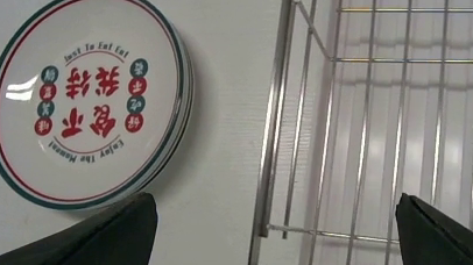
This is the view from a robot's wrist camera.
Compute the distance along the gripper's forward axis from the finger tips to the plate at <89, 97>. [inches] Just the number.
8.5
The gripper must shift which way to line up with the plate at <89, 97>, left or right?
left
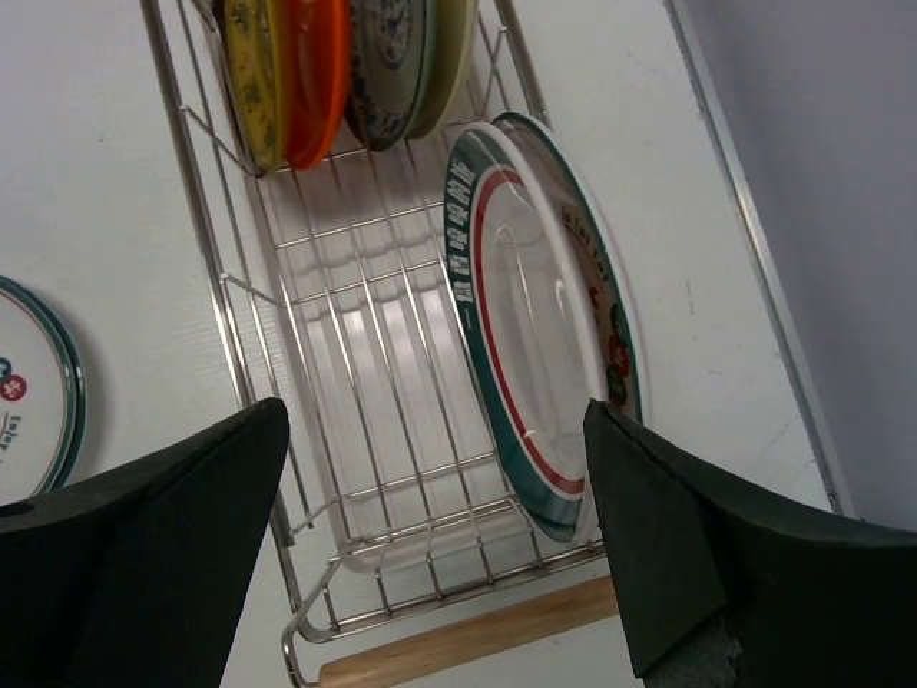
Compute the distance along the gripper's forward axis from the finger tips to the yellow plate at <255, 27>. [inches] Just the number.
10.8
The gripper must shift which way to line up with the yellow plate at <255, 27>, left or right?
left
